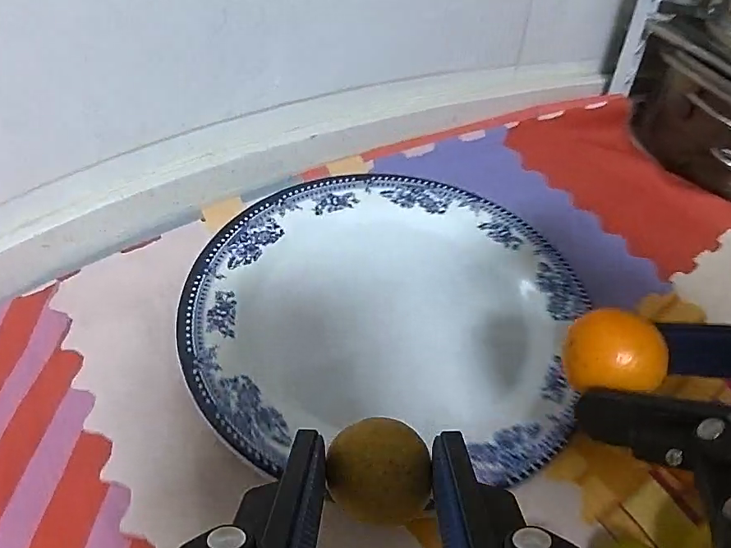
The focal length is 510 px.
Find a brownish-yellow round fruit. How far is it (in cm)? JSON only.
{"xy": [376, 473], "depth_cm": 11.5}
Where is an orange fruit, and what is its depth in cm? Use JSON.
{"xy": [613, 347], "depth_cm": 13.8}
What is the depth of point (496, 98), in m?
0.371
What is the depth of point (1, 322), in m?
0.234
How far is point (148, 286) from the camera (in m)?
0.263
